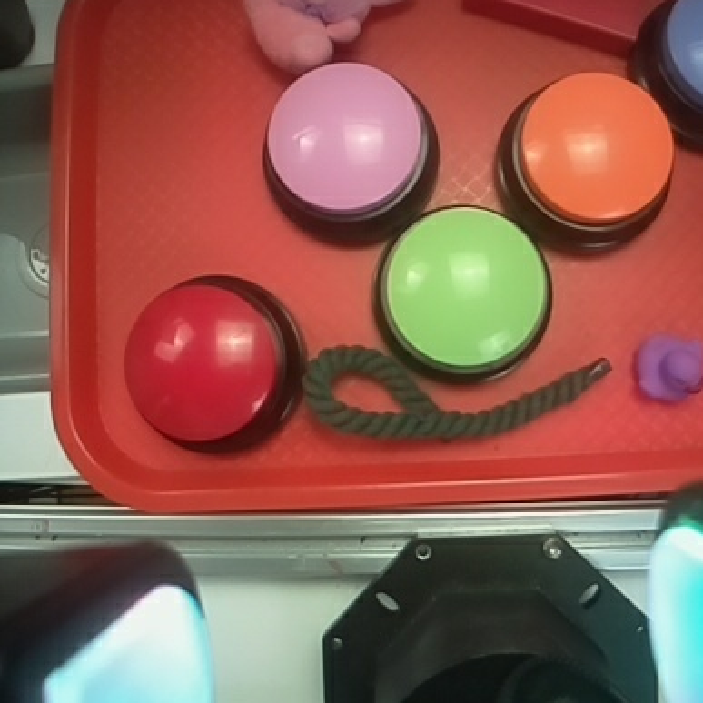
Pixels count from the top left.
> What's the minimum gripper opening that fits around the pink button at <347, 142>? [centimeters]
7.4
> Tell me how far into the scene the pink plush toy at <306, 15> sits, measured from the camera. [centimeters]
27.8
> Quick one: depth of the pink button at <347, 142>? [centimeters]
26.7
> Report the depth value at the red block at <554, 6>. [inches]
11.5
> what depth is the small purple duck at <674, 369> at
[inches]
11.3
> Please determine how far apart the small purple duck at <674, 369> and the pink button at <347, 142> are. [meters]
0.187
